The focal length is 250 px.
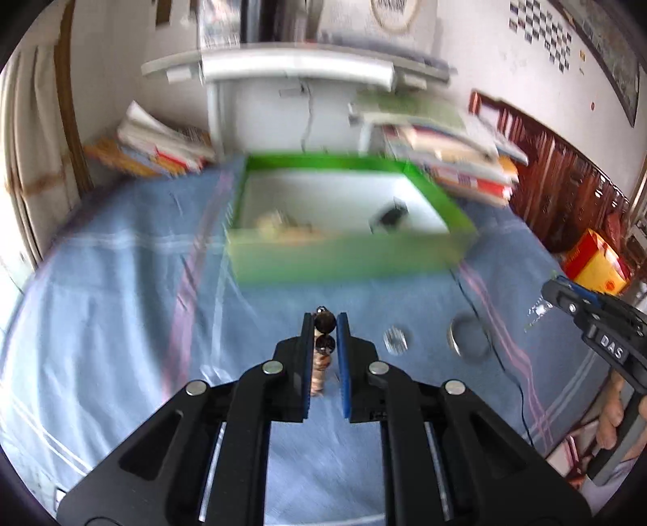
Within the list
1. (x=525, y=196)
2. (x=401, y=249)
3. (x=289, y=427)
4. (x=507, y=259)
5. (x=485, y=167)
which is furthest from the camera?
(x=525, y=196)

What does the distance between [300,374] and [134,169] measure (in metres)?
0.553

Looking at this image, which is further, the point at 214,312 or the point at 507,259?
the point at 507,259

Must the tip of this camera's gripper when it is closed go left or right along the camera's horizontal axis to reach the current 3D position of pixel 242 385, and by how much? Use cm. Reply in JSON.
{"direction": "left", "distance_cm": 2.3}

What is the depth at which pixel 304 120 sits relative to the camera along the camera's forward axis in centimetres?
54.3

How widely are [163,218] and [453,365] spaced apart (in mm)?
436

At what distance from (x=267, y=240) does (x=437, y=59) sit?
0.395 metres

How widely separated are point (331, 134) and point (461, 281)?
1.563ft

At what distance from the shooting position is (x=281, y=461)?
0.450ft

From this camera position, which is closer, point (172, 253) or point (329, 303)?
point (329, 303)

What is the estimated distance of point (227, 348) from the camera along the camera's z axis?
8.04 inches

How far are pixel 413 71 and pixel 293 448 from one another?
17.58 inches

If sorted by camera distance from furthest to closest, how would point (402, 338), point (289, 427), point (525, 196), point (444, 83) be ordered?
point (525, 196) > point (444, 83) > point (402, 338) > point (289, 427)

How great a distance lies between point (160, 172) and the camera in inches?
16.15

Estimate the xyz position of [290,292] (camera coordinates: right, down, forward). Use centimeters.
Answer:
(-3.4, 3.8, 25.9)

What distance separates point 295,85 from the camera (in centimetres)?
47.4

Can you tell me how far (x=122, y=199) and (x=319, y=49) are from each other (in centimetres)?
44.0

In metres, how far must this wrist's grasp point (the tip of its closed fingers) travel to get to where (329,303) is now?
0.124

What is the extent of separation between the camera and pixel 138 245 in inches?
10.90

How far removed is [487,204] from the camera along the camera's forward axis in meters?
0.439

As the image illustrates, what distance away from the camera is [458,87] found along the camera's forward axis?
1.631ft

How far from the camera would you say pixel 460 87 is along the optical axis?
49.7 centimetres

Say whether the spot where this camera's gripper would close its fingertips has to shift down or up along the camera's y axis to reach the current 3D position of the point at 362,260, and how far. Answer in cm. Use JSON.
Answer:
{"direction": "up", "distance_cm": 3.1}

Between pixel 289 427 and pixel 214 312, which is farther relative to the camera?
pixel 214 312

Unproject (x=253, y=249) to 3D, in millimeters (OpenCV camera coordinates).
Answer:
(-63, -7, 218)

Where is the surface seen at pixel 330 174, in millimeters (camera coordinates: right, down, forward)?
(12, -135, 390)

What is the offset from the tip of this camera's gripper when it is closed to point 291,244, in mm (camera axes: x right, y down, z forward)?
(-28, -46, 91)
